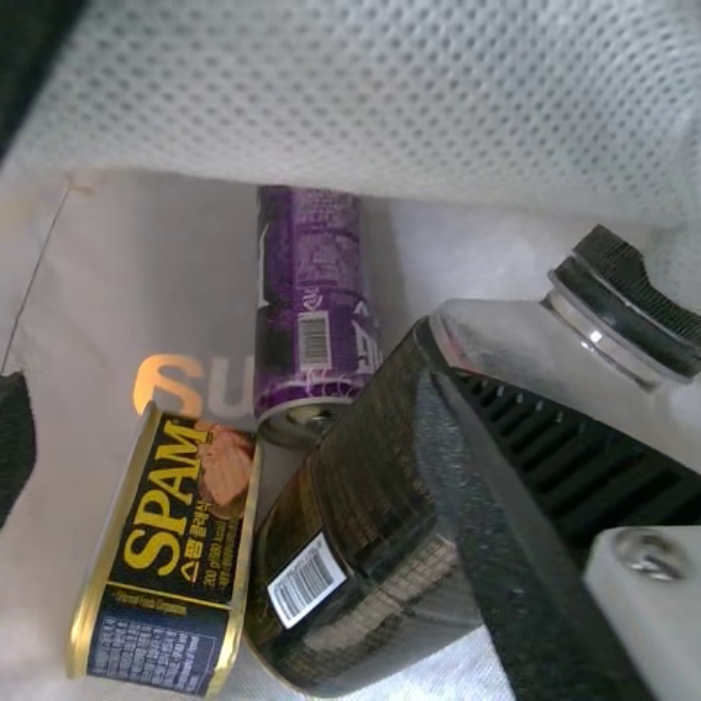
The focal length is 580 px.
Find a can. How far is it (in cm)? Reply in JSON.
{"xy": [156, 621], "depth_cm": 17.6}
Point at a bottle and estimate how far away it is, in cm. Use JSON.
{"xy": [416, 526], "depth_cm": 13.0}
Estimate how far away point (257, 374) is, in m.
0.25
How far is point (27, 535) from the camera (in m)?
0.27
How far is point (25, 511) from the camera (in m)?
0.28
